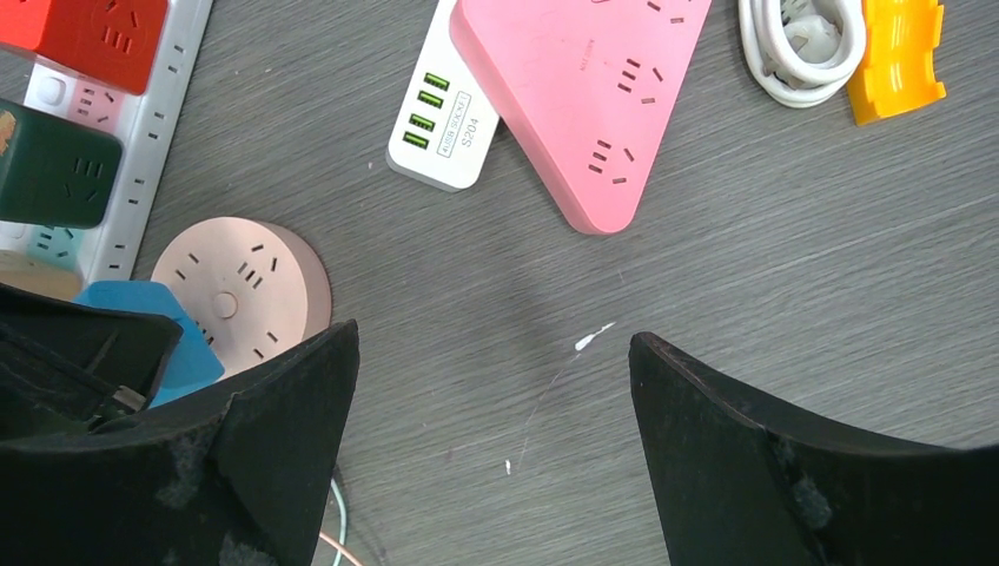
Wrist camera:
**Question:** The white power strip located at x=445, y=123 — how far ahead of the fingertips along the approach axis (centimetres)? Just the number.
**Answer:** 14.6

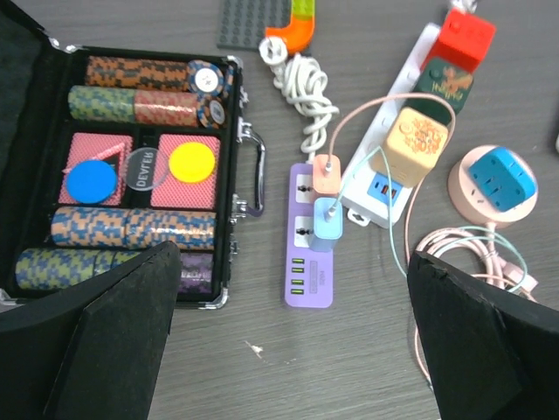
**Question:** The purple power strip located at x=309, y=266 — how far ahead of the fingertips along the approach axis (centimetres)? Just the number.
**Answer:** 12.5

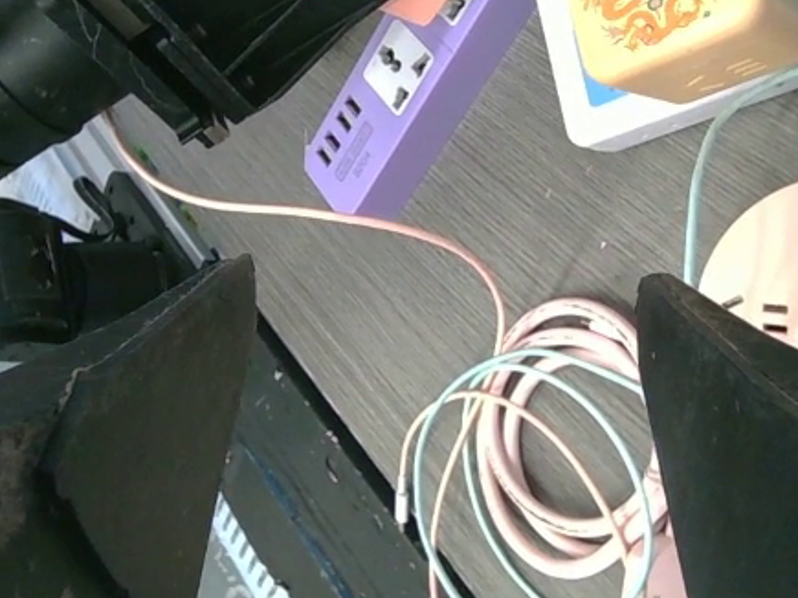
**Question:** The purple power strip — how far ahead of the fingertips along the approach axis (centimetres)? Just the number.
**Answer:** 19.0

